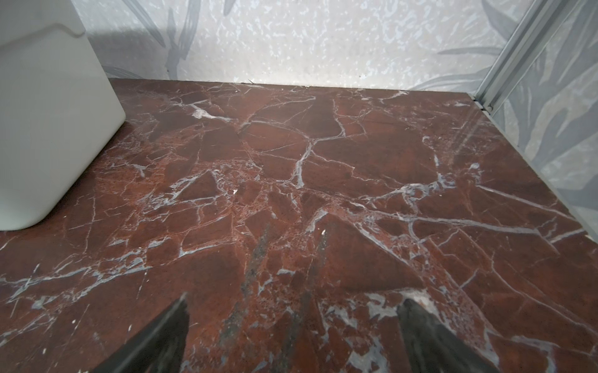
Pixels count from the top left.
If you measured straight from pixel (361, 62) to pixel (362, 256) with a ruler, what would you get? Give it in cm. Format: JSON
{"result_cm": 34.6}
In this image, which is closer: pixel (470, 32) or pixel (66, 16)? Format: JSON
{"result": "pixel (66, 16)"}
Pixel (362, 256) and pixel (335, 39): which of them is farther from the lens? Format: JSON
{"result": "pixel (335, 39)"}
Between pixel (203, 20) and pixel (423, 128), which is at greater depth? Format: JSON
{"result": "pixel (203, 20)"}
